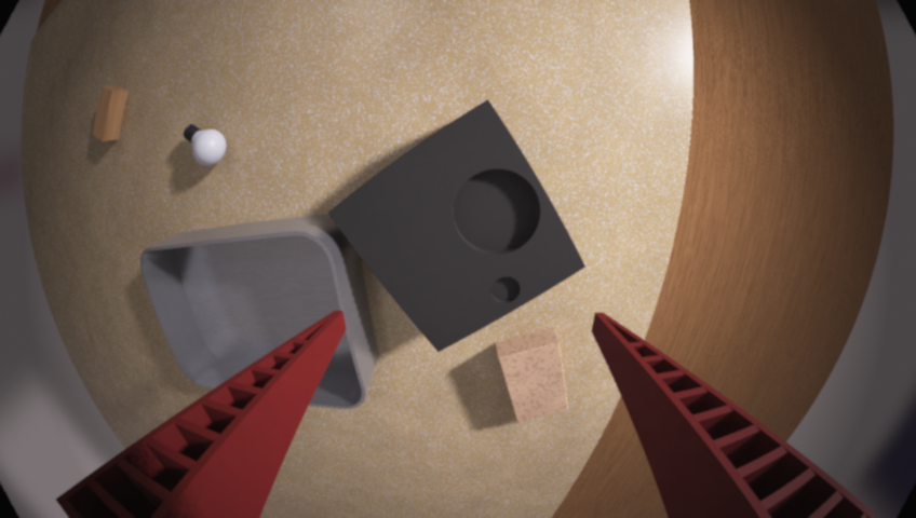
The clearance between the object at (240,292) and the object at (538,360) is 10.1cm.
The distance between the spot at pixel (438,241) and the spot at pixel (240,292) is 20.0cm.
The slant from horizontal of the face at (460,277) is 0°.
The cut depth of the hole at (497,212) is 0.7cm.
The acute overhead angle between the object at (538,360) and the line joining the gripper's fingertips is 74°.
